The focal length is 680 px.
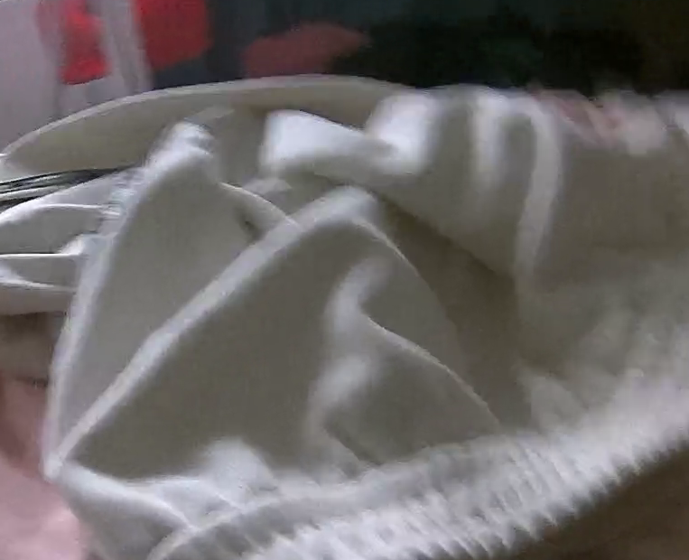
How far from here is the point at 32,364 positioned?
11.21 inches

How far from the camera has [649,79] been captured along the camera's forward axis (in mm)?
1420

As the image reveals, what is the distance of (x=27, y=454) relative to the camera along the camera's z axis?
0.799 feet

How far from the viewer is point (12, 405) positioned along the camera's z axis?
273mm

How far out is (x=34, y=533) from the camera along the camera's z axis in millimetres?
205

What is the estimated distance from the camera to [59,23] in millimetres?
1101

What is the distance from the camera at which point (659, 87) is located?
4.536 feet

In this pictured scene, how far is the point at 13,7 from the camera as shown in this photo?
58.86 inches
